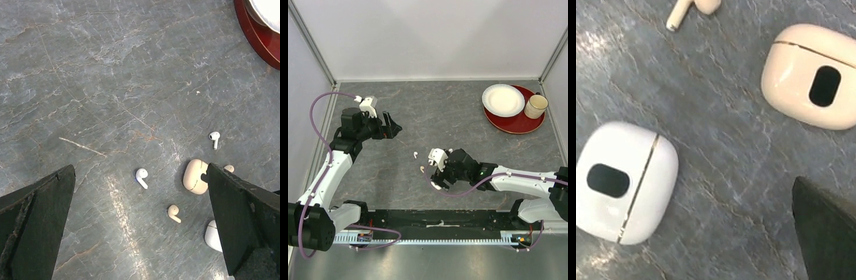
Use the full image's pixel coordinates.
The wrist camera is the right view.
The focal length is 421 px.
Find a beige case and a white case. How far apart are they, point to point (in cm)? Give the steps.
Beige case: at (820, 76), depth ≈ 19.1 cm
White case: at (623, 181), depth ≈ 18.4 cm
Offset across the image ≈ 10.0 cm
Depth offset = 19.1 - 18.4 = 0.7 cm
Total distance = √(offset across the image² + depth offset²) = √(10.0² + 0.7²) = 10.0 cm
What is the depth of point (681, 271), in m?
0.21
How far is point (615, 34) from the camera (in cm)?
20.8
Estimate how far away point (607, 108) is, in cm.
20.7
